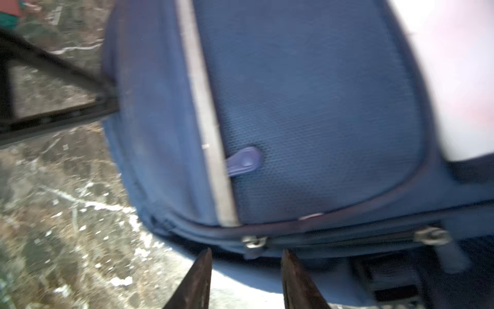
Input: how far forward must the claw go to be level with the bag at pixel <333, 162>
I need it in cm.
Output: That'd be 1.7 centimetres.
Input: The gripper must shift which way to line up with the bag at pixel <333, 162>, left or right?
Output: Pretty sure it's right.
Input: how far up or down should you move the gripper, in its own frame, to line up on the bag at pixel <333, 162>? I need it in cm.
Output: The up/down offset of the bag at pixel <333, 162> from the tool axis, in the gripper's frame, is 4.6 centimetres up.
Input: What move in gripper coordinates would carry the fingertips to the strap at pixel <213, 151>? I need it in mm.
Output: It's 17 millimetres left, 46 millimetres up and 31 millimetres forward.
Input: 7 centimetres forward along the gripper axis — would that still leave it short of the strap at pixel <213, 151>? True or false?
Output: False
